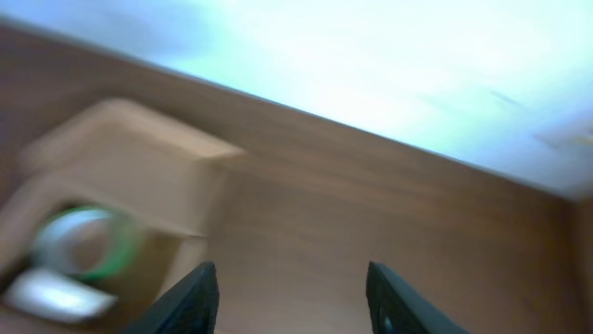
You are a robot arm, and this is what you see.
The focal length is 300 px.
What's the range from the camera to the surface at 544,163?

60.1 cm.

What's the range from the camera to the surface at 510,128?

52.0 cm.

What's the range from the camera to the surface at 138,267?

41.6 cm.

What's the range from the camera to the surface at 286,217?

49.3 cm.

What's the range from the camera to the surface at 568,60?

38.1 cm.

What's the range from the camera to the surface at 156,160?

47.5 cm.

